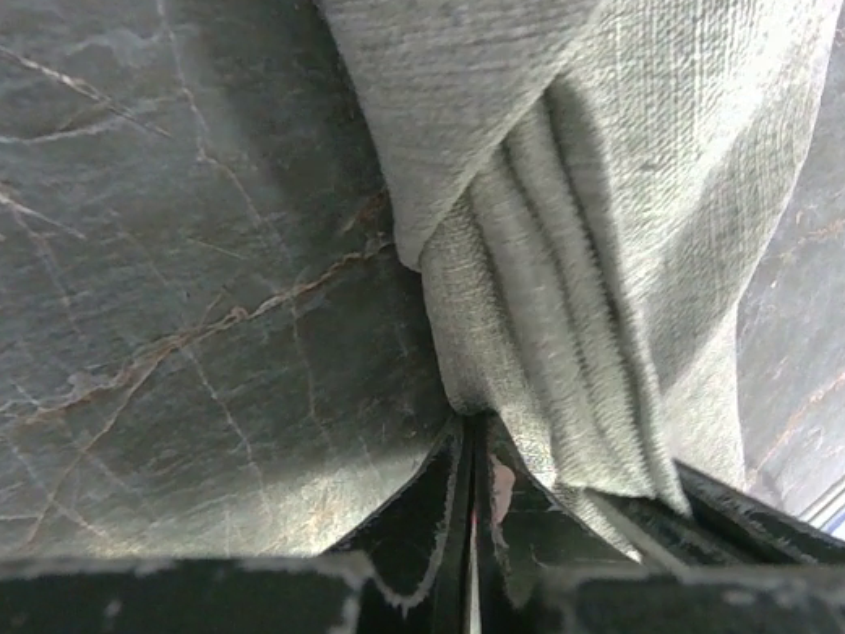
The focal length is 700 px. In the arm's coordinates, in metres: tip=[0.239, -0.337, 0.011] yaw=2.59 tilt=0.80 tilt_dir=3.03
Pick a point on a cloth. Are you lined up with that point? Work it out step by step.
Cloth: at (587, 83)
Spot straight below the gripper: (460, 423)
Error right in the image ≈ 0.000 m
Error up in the image ≈ 0.075 m
Image right, in the arm's axes = (cos(yaw), sin(yaw)) = (cos(2.59), sin(2.59)) = (-0.852, 0.524)
Image up, in the arm's axes = (-sin(yaw), cos(yaw)) = (-0.524, -0.852)
Move = error right * image right + error up * image up = 0.000 * (-0.852, 0.524) + 0.075 * (-0.524, -0.852) = (-0.039, -0.064) m
Goal = tip + move = (0.239, -0.337) + (-0.039, -0.064) = (0.200, -0.401) m
Length of the move = sqrt((-0.039)^2 + (-0.064)^2) = 0.075 m
Lined up (within 0.02 m)? 0.075 >= 0.02, so no
